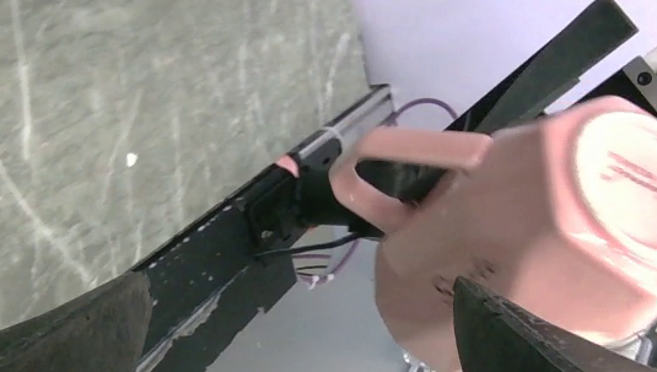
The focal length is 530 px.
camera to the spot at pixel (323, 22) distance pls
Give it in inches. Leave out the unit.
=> 25.7
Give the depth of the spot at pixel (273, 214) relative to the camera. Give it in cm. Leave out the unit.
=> 53.8
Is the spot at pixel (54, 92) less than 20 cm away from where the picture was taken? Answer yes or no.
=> No.
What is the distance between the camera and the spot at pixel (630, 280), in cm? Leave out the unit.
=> 13.8
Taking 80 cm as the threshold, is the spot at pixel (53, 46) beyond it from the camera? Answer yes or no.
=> No.
